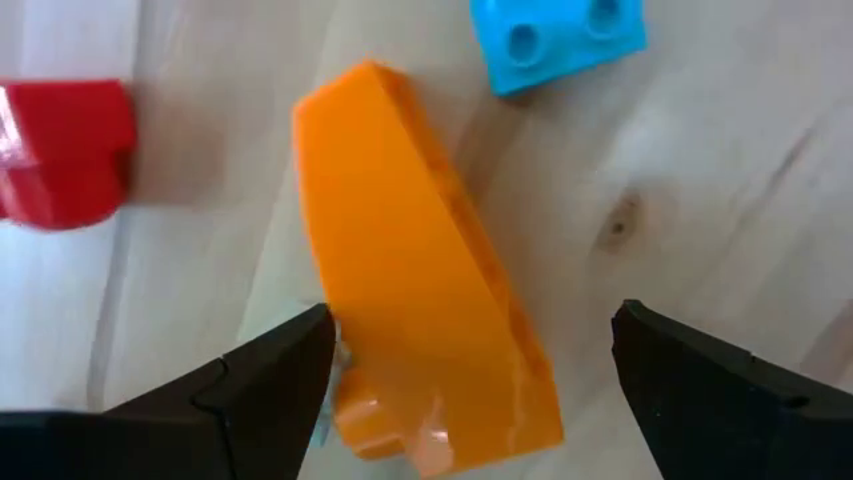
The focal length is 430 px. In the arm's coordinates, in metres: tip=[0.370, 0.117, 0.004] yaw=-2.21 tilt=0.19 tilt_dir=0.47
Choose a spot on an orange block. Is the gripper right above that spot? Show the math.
Orange block: at (420, 332)
Where the gripper would land: (470, 319)
Error right in the image ≈ -0.009 m
Error up in the image ≈ 0.003 m
Image right, in the arm's axes = (cos(yaw), sin(yaw)) = (cos(-2.21), sin(-2.21)) = (-0.597, -0.803)
Image up, in the arm's axes = (-sin(yaw), cos(yaw)) = (0.803, -0.597)
Move = error right × image right + error up × image up = -0.009 × (-0.597, -0.803) + 0.003 × (0.803, -0.597) = (0.008, 0.005) m
Target = tip + move = (0.370, 0.117) + (0.008, 0.005) = (0.378, 0.122) m
Length of the move = √(0.008² + 0.005²) = 0.009 m
Lined up (within 0.02 m)? 0.009 < 0.02, so yes
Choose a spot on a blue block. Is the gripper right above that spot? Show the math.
Blue block: at (560, 39)
Where the gripper would land: (470, 319)
Error right in the image ≈ 0.017 m
Error up in the image ≈ 0.064 m
Image right, in the arm's axes = (cos(yaw), sin(yaw)) = (cos(-2.21), sin(-2.21)) = (-0.597, -0.803)
Image up, in the arm's axes = (-sin(yaw), cos(yaw)) = (0.803, -0.597)
Move = error right × image right + error up × image up = 0.017 × (-0.597, -0.803) + 0.064 × (0.803, -0.597) = (0.041, -0.052) m
Target = tip + move = (0.370, 0.117) + (0.041, -0.052) = (0.411, 0.065) m
Length of the move = √(0.041² + (-0.052)²) = 0.066 m
Lined up (within 0.02 m)? 0.066 ≥ 0.02, so no
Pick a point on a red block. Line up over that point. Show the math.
Red block: at (60, 147)
Where the gripper would land: (470, 319)
Error right in the image ≈ -0.101 m
Error up in the image ≈ 0.043 m
Image right, in the arm's axes = (cos(yaw), sin(yaw)) = (cos(-2.21), sin(-2.21)) = (-0.597, -0.803)
Image up, in the arm's axes = (-sin(yaw), cos(yaw)) = (0.803, -0.597)
Move = error right × image right + error up × image up = -0.101 × (-0.597, -0.803) + 0.043 × (0.803, -0.597) = (0.095, 0.055) m
Target = tip + move = (0.370, 0.117) + (0.095, 0.055) = (0.465, 0.172) m
Length of the move = √(0.095² + 0.055²) = 0.110 m
Lined up before moving (within 0.02 m)? 0.110 ≥ 0.02, so no
